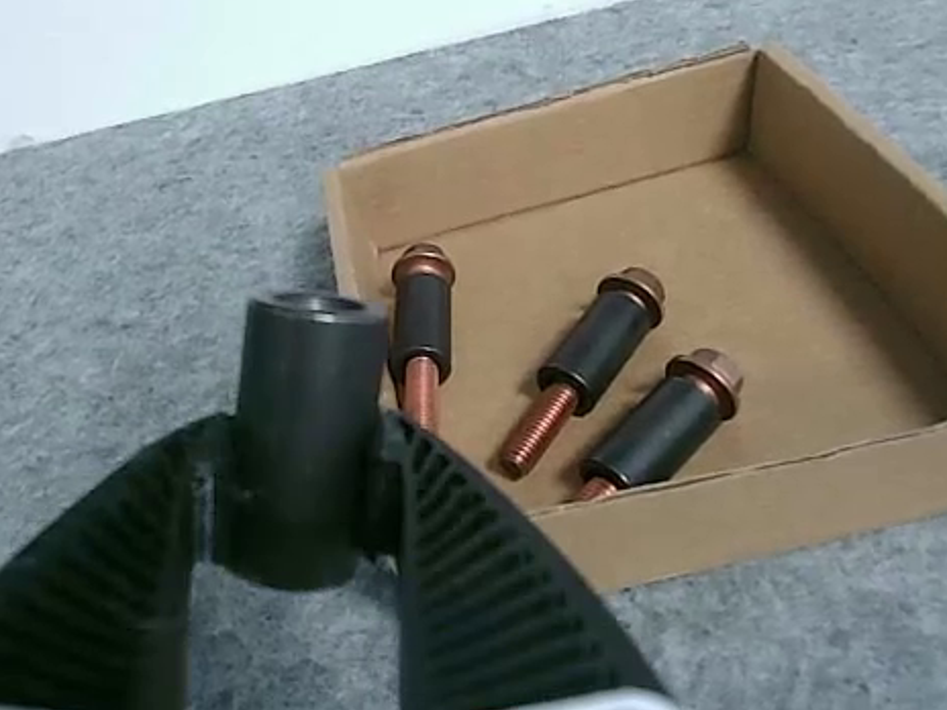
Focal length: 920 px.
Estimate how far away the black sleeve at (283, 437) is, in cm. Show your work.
Physical span ≈ 1.9 cm
Opposite edges: (232, 431), (372, 449)
Span in pixels = √((372 - 232)² + (449 - 431)²) = 141 px
Distance from the camera = focal length · physical span / span in pixels = 920 · 1.9 / 141 = 12.4 cm
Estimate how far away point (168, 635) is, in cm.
8.7
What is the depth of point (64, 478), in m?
0.283
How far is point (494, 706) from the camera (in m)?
0.077
